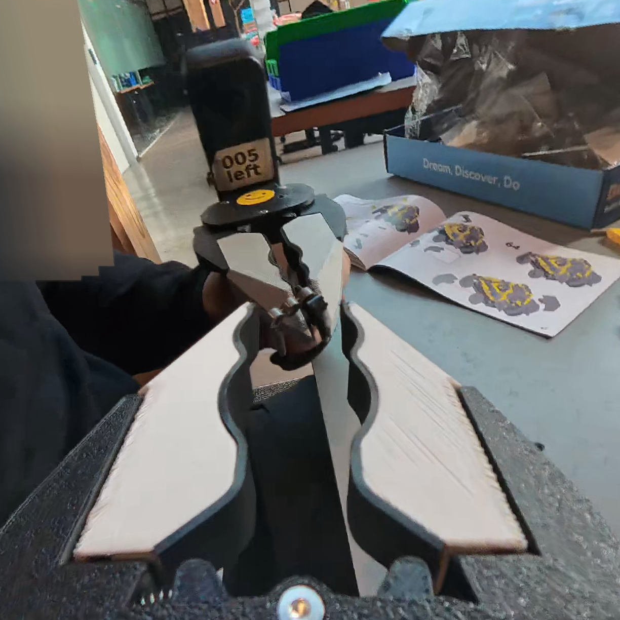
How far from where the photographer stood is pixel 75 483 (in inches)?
2.70

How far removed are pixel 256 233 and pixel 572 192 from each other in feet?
1.077

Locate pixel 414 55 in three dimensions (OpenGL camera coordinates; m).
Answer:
(0.133, 0.323, -0.565)

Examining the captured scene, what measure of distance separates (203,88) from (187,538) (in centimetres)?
23.8

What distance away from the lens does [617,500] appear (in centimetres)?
18.8

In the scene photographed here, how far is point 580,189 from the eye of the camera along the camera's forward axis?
15.40 inches

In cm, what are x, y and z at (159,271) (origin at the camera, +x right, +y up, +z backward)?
(-14.2, 3.4, -38.5)

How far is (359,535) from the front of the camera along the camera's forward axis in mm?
73

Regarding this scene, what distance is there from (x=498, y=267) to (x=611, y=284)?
84 mm

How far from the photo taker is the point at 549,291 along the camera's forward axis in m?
0.334

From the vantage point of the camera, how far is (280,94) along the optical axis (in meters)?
1.032

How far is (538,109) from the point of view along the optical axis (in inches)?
18.95

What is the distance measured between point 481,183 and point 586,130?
104 millimetres

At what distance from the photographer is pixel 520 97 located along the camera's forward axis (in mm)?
505

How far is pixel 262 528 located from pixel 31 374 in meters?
0.184

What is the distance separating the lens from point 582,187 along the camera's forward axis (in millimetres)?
389

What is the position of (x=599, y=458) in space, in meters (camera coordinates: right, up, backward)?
(0.151, -0.078, -0.208)
